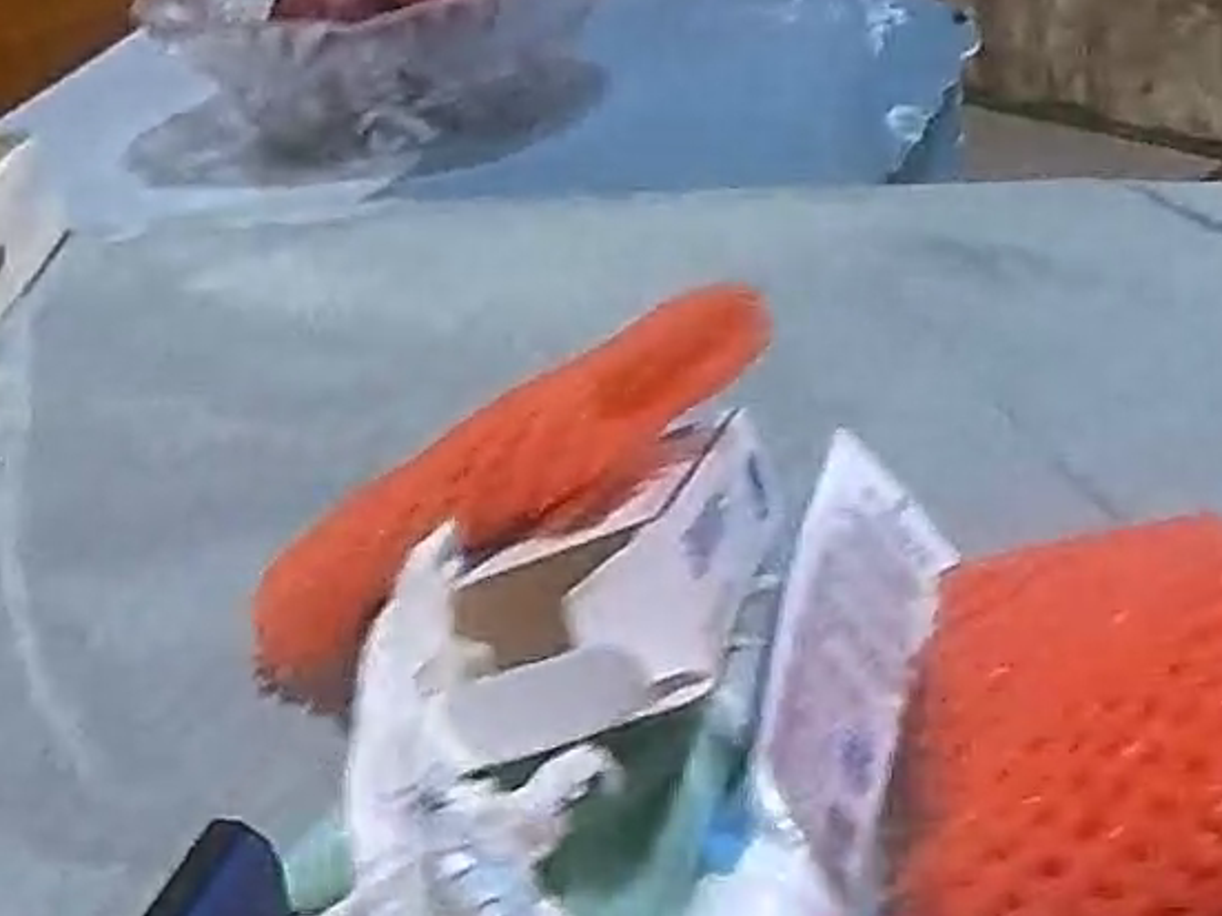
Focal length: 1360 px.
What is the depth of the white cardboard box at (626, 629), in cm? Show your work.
Actual span ≈ 3.6 cm
Edge pixels: (563, 532), (678, 708)
Span in the image = √((678 − 563)² + (708 − 532)²) = 210 px
Distance from the camera = focal length × actual span ÷ span in the image = 1360 × 3.6 ÷ 210 = 23.3 cm
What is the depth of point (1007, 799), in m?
0.21
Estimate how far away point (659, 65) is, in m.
0.76
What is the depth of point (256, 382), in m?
0.43
